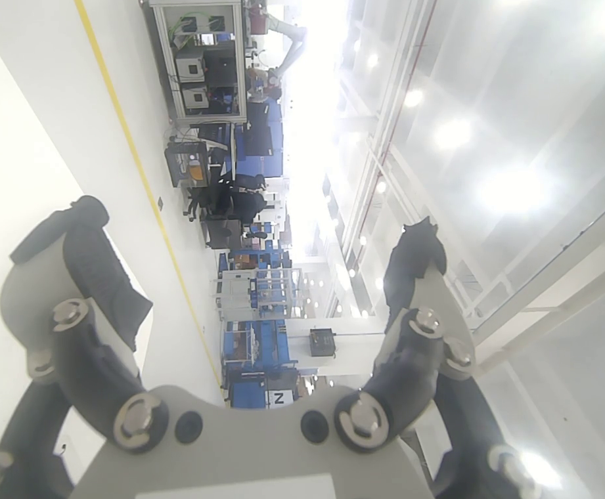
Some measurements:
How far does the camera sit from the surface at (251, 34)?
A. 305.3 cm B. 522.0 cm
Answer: A
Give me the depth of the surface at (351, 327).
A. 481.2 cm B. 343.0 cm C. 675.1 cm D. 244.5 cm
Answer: C
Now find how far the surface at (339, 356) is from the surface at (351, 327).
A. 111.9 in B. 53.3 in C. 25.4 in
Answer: C
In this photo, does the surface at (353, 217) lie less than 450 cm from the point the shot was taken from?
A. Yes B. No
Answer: B
